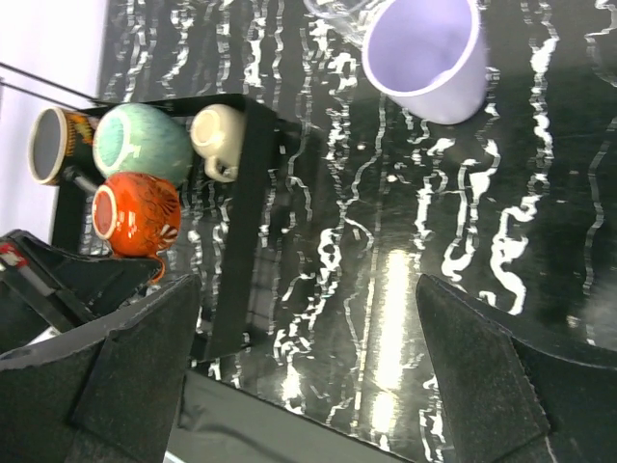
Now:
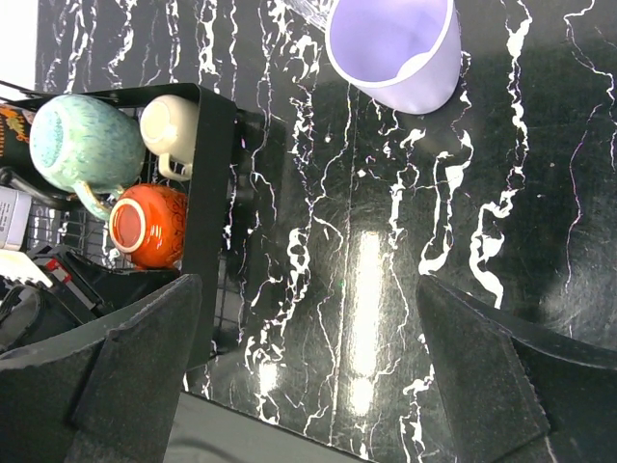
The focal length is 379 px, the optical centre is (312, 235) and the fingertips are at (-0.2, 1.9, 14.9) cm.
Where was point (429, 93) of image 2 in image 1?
[456, 104]
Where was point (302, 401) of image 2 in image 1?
[326, 393]
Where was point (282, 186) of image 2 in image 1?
[317, 189]
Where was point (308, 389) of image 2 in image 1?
[333, 381]
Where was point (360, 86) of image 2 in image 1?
[391, 95]
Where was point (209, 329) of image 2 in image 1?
[242, 322]
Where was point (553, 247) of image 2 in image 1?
[573, 250]
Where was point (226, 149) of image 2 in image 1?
[266, 154]
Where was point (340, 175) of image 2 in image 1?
[371, 179]
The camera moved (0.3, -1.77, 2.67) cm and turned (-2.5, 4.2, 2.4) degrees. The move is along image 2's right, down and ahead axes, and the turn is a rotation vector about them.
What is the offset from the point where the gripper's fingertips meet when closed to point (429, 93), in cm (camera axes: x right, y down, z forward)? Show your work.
Same point in image 1: (456, 104)
Lens distortion: small
Without the rotation = (456, 104) rotated by (2.5, -4.2, -2.4) degrees = (421, 83)
Disparity in y = 83 - 93 = -10 px
Pixels from centre = 83 - 235 = -152 px
Depth = (focal length * move down - pixels from centre * move ahead) / disparity = (379 * (-1.77) - (-152) * 2.67) / (-10) = (-670.83 - (-405.84)) / (-10) = -264.99 / (-10) = 26.5 cm
Right of the camera ≈ 8.3 cm
Down from the camera ≈ -10.1 cm
From the fingertips = (right, down, depth) - fingertips = (8.3, -10.1, 26.5) - (-0.2, 1.9, 14.9) = (8.5, -12.0, 11.6) cm
Would closing now pinch that exact spot? no
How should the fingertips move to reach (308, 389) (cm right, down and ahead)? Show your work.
Same point in image 1: (333, 381)
Lens distortion: small
Without the rotation = (333, 381) rotated by (2.5, -4.2, -2.4) degrees = (311, 362)
Disparity in y = 362 - 389 = -27 px
Pixels from centre = 362 - 235 = 127 px
Depth = (focal length * move down - pixels from centre * move ahead) / disparity = (379 * (-1.77) - 127 * 2.67) / (-27) = (-670.83 - 339.09) / (-27) = -1009.92 / (-27) = 37.4 cm
Right of the camera = (x - centre x) * depth / focal length = (308 - 312) * 37.4 / 379 = -0.4 cm
Down from the camera = (y - centre y) * depth / focal length = (389 - 235) * 37.4 / 379 = 15.2 cm
From the fingertips = (right, down, depth) - fingertips = (-0.4, 15.2, 37.4) - (-0.2, 1.9, 14.9) = (-0.2, 13.3, 22.5) cm
Would closing now pinch that exact spot? no
